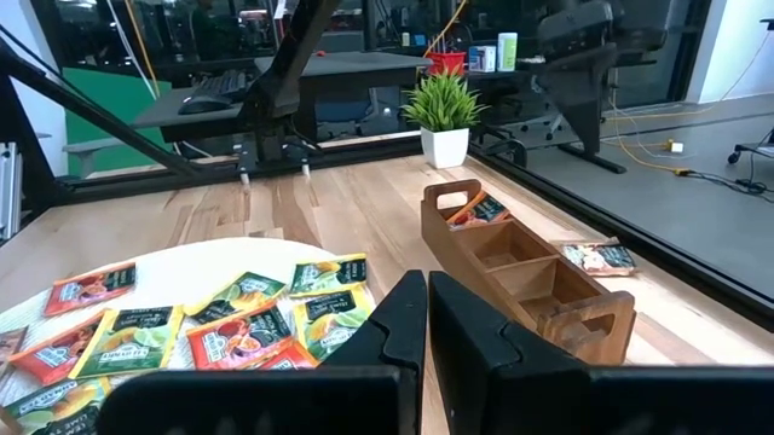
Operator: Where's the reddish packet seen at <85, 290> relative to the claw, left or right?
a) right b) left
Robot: b)
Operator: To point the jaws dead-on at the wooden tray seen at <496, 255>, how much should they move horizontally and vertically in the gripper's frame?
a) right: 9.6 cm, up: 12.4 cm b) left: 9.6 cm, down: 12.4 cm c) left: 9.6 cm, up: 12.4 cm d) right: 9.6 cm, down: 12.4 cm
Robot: d)
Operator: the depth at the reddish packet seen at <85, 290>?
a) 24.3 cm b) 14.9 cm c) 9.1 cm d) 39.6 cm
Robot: d)
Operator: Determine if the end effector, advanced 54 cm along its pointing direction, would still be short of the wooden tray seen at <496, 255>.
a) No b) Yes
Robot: a)
